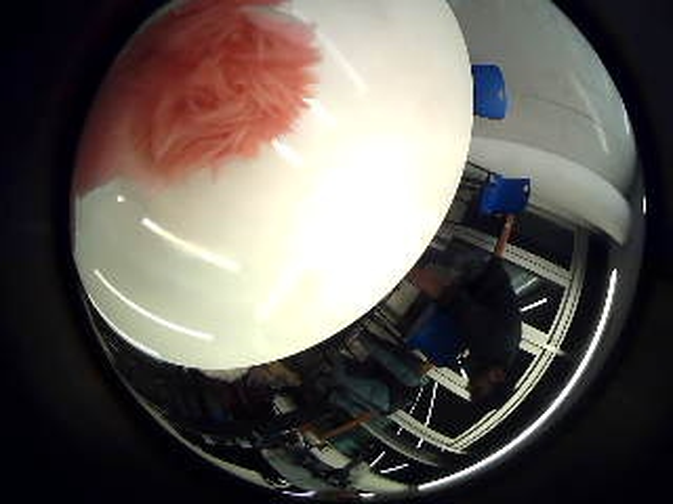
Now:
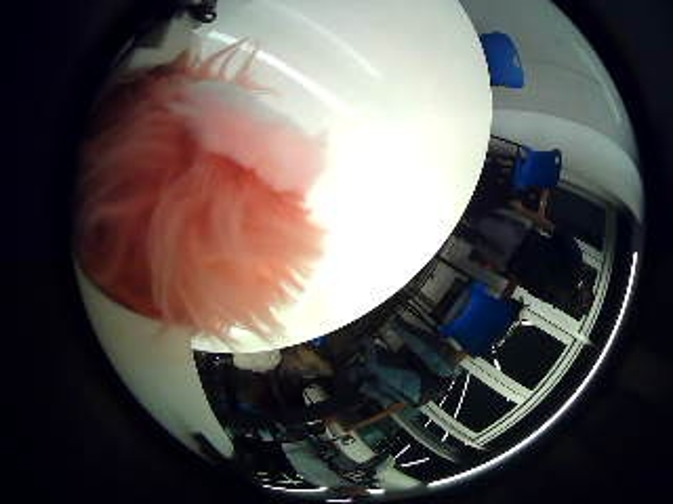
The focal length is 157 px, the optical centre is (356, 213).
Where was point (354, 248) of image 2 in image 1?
[335, 281]
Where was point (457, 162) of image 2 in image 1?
[431, 199]
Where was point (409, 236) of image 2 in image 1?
[382, 266]
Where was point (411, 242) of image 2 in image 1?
[384, 271]
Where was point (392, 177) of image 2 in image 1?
[374, 219]
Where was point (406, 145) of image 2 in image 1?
[390, 190]
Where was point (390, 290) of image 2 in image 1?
[362, 312]
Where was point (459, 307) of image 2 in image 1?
[424, 321]
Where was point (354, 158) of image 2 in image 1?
[343, 205]
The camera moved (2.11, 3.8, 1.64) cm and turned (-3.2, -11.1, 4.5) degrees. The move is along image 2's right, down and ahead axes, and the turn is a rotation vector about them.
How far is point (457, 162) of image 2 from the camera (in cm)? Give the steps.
Match in image 1: (431, 199)
Lens distortion: too large to triangulate
Estimated depth ≈ 27.5 cm
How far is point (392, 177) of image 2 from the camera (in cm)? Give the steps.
Match in image 1: (374, 219)
Lens distortion: small
With the camera's turn undone = (374, 219) rotated by (3.2, 11.1, -4.5) degrees = (406, 208)
Disparity in y = 208 - 177 = 31 px
Pixels from centre = 208 - 213 = -5 px
Depth = (focal length × move down - pixels from centre × move ahead) / disparity = (157 × 3.8 - (-5) × 1.64) / 31 = (596.6 - (-8.2)) / 31 = 604.8 / 31 = 19.5 cm
